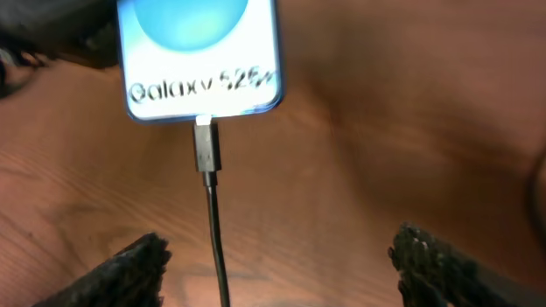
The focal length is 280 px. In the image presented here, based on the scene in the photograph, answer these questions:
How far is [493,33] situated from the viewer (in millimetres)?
353

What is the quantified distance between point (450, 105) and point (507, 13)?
15.8 cm

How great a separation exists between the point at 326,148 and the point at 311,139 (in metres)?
0.022

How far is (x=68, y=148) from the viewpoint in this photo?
418 millimetres

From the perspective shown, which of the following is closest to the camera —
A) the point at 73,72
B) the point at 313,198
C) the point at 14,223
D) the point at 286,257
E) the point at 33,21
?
the point at 33,21

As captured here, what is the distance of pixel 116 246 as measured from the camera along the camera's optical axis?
33.9 cm

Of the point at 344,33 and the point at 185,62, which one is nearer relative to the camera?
the point at 185,62

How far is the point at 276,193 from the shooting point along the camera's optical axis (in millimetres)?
325

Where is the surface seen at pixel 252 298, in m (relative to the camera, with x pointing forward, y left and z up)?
(0.285, 0.021, -0.146)

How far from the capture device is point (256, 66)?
0.115m

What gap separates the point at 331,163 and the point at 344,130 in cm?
4.4

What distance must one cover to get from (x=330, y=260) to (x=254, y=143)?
161 mm

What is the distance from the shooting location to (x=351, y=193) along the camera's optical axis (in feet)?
1.012

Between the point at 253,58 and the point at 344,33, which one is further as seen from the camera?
the point at 344,33

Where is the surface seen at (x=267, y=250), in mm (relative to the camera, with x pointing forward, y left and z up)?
(301, 6, -103)

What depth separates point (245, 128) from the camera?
1.213ft

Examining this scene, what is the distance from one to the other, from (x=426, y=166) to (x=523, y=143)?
0.324ft

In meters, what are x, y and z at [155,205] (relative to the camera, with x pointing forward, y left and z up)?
(0.351, 0.146, -0.064)

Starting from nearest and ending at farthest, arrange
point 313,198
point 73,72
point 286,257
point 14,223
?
1. point 286,257
2. point 313,198
3. point 14,223
4. point 73,72

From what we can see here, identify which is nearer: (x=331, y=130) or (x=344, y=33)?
(x=331, y=130)

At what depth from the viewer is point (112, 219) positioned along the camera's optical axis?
13.97 inches

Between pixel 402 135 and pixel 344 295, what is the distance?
0.183 meters

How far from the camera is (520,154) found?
0.953ft
